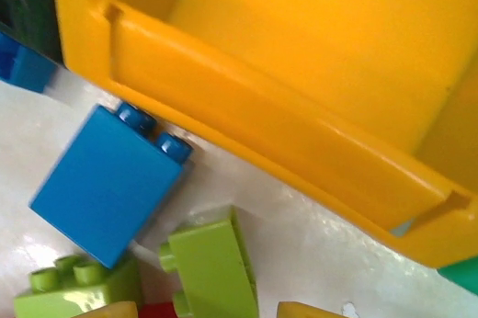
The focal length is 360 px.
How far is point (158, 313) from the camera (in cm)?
13.1
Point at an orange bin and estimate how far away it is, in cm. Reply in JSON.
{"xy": [343, 73], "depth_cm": 12.4}
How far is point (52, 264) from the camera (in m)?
0.144
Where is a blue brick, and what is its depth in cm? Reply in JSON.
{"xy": [111, 178], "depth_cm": 10.7}
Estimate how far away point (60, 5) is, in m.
0.086
